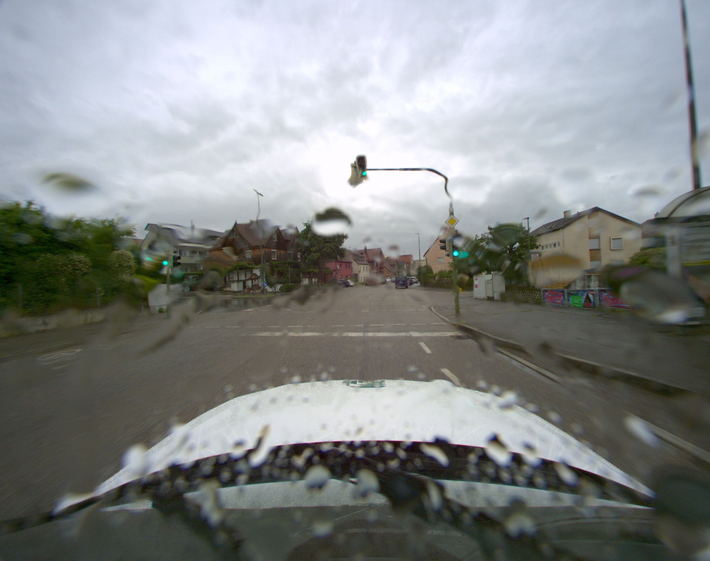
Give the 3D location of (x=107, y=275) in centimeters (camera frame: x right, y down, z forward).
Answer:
(-1170, -16, 1232)

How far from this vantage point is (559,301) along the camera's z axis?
1116cm

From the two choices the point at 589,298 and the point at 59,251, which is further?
the point at 59,251

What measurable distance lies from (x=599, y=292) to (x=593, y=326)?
12.1 ft

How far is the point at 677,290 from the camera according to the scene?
534 centimetres

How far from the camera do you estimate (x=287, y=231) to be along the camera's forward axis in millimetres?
42804

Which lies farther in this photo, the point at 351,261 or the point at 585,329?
the point at 351,261

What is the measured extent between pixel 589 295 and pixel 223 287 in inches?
1559

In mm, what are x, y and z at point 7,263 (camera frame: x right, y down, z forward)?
(-11799, -511, 8889)

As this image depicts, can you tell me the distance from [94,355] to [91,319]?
6.89m

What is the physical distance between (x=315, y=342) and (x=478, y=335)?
4.16m

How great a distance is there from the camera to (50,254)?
33.1 ft

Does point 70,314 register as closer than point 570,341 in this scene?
No

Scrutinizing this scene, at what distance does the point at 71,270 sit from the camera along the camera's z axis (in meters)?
10.0

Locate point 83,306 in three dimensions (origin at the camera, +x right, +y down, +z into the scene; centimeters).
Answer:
(-1076, 105, 1034)

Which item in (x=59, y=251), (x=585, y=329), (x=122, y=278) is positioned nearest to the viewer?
(x=585, y=329)

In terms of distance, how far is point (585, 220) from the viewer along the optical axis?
33.4 metres

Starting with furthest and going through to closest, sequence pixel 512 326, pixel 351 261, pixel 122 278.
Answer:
pixel 351 261 > pixel 122 278 > pixel 512 326

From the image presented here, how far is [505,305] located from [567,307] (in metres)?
2.29

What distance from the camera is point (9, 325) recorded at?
8.06 meters

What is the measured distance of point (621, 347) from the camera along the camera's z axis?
4795 mm

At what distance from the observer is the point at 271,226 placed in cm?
3738

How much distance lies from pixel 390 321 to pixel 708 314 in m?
7.37
